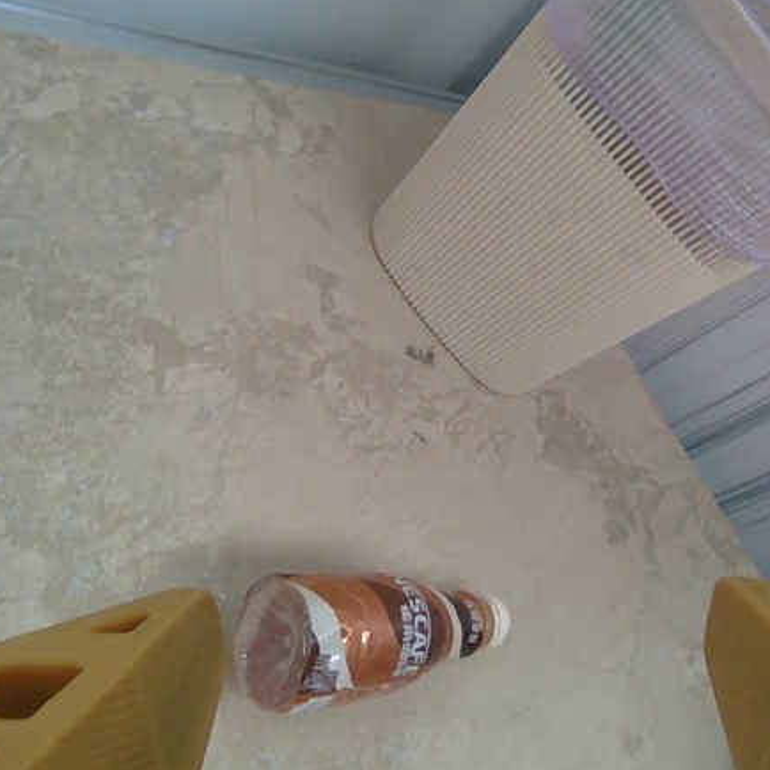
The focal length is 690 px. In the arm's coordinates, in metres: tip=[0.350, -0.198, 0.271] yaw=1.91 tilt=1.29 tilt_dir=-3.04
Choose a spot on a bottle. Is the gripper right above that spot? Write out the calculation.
Bottle: at (323, 639)
Spot straight below the gripper: below the picture
Gap right in the picture ≈ 0.084 m
Gap up in the picture ≈ 0.071 m
Picture right, in the arm's axes = (cos(yaw), sin(yaw)) = (cos(1.91), sin(1.91)) = (-0.333, 0.943)
Picture up, in the arm's axes = (-sin(yaw), cos(yaw)) = (-0.943, -0.333)
Move = gap right × picture right + gap up × picture up = 0.084 × (-0.333, 0.943) + 0.071 × (-0.943, -0.333) = (-0.095, 0.056) m
New position = tip + move = (0.350, -0.198) + (-0.095, 0.056) = (0.255, -0.142) m
Distance to move = √((-0.095)² + 0.056²) = 0.110 m
Lined up (within 0.02 m)? 0.110 ≥ 0.02, so no
